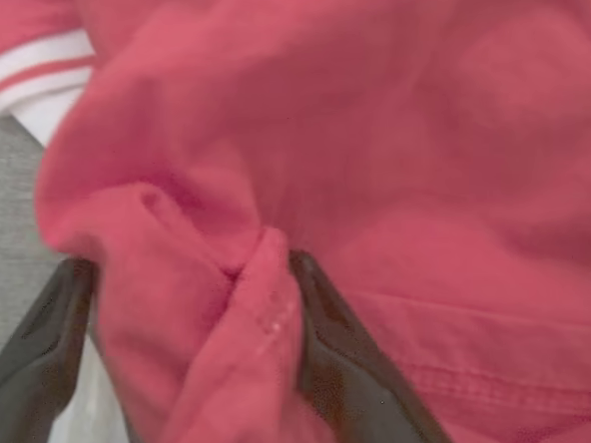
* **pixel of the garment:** column 395, row 96
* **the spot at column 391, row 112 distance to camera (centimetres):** 10.2
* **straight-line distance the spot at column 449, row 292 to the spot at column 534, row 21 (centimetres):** 5.5
